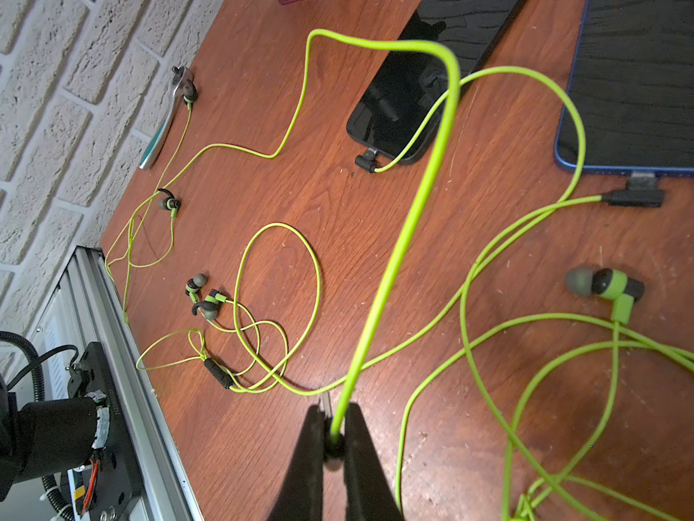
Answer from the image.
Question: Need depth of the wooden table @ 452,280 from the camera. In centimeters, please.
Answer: Its depth is about 16.5 cm.

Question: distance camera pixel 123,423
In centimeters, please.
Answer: Its depth is about 28.2 cm.

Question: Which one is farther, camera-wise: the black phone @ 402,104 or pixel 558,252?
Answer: That would be the black phone @ 402,104.

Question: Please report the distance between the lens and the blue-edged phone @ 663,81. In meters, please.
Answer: It's about 0.136 m away.

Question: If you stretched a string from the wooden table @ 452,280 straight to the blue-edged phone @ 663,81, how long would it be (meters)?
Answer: Roughly 0.123 m.

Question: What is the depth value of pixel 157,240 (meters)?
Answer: 0.340 m from the camera.

